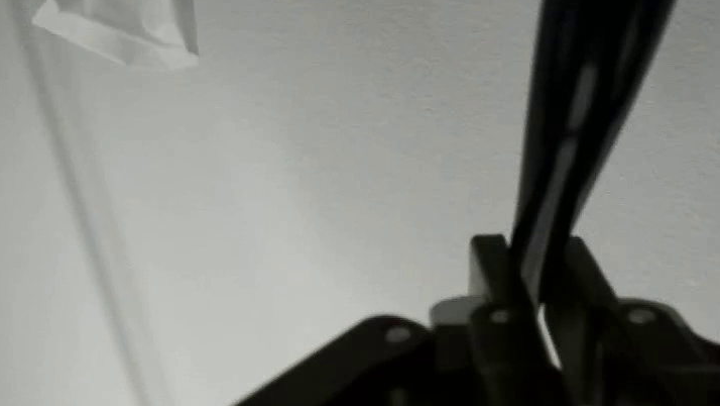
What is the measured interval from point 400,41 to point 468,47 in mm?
59

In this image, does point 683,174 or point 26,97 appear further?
point 26,97

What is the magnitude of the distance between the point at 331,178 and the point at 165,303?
0.722 ft

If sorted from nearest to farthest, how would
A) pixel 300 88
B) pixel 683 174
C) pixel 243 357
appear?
1. pixel 683 174
2. pixel 300 88
3. pixel 243 357

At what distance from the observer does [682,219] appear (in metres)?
0.597

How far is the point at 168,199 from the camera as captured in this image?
0.724 metres

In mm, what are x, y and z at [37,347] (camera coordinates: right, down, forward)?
(-340, 153, 803)

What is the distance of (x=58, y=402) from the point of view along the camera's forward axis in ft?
2.656

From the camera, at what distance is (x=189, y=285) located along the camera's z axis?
0.736 meters

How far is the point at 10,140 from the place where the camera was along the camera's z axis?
2.498 ft

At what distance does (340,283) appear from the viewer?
0.691 meters

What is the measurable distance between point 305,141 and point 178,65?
28.4 cm

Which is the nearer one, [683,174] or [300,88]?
[683,174]

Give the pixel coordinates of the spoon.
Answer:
(597, 56)

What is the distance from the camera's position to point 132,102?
2.346ft

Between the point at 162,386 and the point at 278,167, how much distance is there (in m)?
0.268

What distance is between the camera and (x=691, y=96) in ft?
1.895

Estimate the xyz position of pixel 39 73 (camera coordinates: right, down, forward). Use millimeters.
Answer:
(-311, -126, 737)
